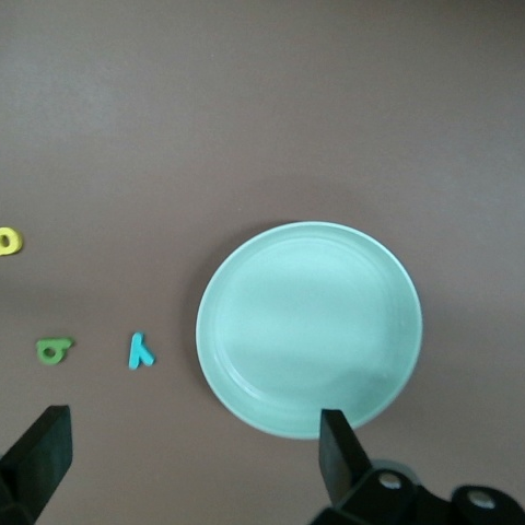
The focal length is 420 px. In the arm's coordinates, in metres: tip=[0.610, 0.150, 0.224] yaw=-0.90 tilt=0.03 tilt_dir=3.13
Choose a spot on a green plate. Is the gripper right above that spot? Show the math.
Green plate: pixel (307, 328)
Spot straight below the gripper: (217, 298)
Gap right in the picture ≈ 0.084 m
Gap up in the picture ≈ -0.033 m
Picture right, in the arm's axes = (cos(yaw), sin(yaw)) = (cos(-0.90), sin(-0.90)) = (0.622, -0.783)
Picture up, in the arm's axes = (-sin(yaw), cos(yaw)) = (0.783, 0.622)
Move = gap right · picture right + gap up · picture up = 0.084 · (0.622, -0.783) + (-0.033) · (0.783, 0.622) = (0.026, -0.086) m
Target = tip + move = (0.610, 0.150) + (0.026, -0.086) = (0.636, 0.064) m
Distance to move = √(0.026² + (-0.086)²) = 0.090 m
Lined up (within 0.02 m)? 0.090 ≥ 0.02, so no
